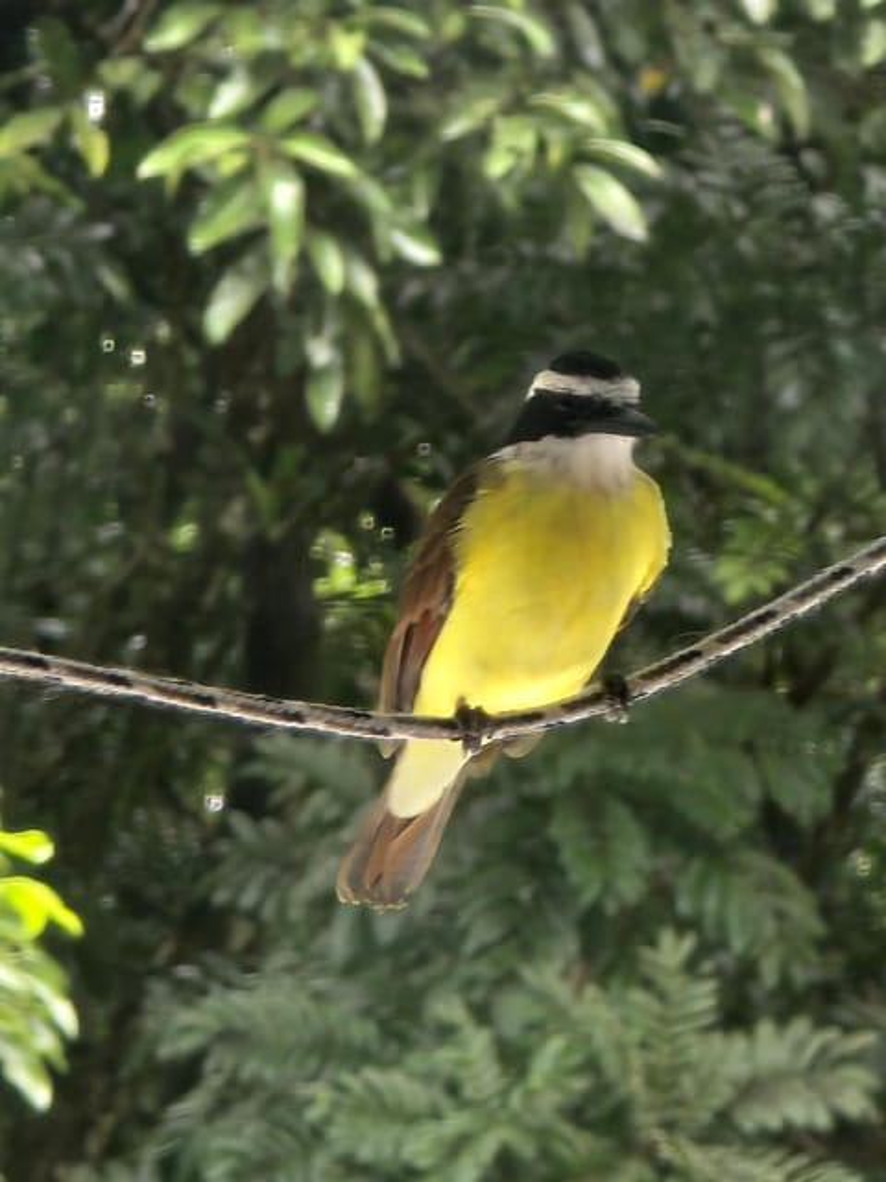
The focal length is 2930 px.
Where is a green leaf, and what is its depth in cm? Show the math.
Position in the image: (283, 218)
Edge pixels: (281, 161), (285, 294)
Span in pixels = sqrt((285 - 281)^2 + (294 - 161)^2) = 133 px
Real span: about 5.5 cm
Depth = focal length * real span / span in pixels = 2930 * 5.5 / 133 = 121.2 cm
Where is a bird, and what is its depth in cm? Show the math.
Position in the image: (508, 601)
Edge pixels: (359, 900), (624, 373)
Span in pixels = sqrt((624 - 359)^2 + (900 - 373)^2) = 590 px
Real span: about 22.0 cm
Depth = focal length * real span / span in pixels = 2930 * 22.0 / 590 = 109.3 cm
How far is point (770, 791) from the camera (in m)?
1.558
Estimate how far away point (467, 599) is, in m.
1.108
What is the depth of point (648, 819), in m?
1.559
